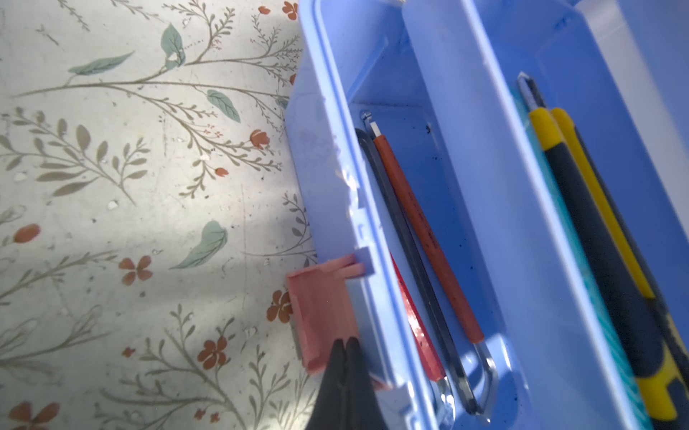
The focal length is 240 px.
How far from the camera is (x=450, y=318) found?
0.18 m

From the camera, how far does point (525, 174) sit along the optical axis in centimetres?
7.9

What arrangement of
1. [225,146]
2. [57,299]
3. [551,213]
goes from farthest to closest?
[225,146] → [57,299] → [551,213]

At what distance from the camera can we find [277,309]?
131 mm

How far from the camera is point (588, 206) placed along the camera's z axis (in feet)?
0.34

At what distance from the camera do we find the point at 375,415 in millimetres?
61

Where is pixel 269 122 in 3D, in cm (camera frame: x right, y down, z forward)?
(-4.9, -5.6, 15.6)

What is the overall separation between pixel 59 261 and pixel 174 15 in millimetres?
139

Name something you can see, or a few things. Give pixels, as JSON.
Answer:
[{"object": "pink latch", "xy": [320, 316]}]

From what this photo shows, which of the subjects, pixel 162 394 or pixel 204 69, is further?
pixel 204 69

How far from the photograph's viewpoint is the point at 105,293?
104 mm

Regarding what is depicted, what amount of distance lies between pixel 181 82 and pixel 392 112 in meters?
0.15

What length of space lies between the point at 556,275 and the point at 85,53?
223mm

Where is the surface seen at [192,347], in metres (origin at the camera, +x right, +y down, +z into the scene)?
(-0.071, 0.057, 0.112)

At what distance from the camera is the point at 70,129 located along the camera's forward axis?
0.366 feet

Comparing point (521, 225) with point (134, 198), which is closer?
point (521, 225)

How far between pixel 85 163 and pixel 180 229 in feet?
0.16

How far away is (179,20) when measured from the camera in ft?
0.48
